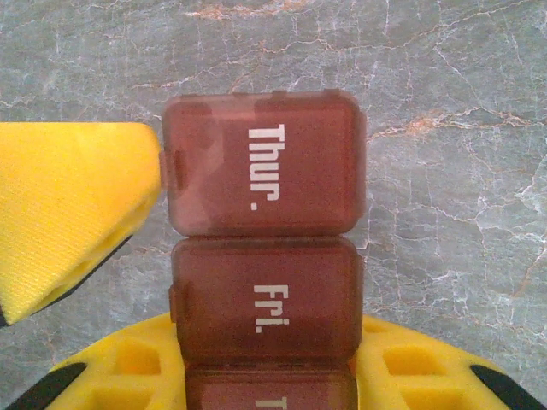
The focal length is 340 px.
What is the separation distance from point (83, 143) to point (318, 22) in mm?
179

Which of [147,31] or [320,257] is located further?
[147,31]

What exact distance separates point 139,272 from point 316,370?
0.212 metres

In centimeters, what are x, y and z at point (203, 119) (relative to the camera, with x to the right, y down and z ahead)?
(-1.4, -1.6, 6.5)

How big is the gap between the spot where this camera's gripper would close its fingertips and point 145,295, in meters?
0.185

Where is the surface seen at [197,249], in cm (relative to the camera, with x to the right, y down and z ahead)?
(-1.6, 1.0, 6.8)

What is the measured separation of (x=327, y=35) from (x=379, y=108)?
0.059m

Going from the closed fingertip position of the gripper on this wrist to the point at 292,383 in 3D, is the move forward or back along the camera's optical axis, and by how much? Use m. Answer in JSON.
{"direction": "back", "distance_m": 0.024}

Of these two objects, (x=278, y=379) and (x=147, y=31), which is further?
(x=147, y=31)

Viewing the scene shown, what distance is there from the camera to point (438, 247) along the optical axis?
0.183m

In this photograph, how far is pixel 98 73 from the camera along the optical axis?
272mm

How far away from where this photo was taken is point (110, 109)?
0.871ft

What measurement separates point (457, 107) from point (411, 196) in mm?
55

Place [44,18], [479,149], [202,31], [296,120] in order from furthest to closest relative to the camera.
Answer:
[44,18] → [202,31] → [479,149] → [296,120]

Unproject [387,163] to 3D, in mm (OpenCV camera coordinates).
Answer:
(64, -22, 194)

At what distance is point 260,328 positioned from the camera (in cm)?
6.9

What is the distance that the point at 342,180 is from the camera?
65 millimetres

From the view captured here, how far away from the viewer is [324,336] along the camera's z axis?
6.9cm

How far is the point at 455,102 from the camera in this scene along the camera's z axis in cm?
18.3

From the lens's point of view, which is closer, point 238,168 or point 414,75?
point 238,168

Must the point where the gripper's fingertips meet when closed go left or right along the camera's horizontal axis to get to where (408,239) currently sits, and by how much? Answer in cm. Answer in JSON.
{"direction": "right", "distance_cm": 7.4}

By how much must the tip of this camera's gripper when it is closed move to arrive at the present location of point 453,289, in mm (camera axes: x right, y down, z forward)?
(95, 12, 86)

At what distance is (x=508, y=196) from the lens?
0.173 metres

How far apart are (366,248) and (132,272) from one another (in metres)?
0.173

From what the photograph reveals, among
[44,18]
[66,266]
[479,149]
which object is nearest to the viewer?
[66,266]

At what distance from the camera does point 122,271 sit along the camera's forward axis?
255 mm

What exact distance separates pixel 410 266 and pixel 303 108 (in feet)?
0.500
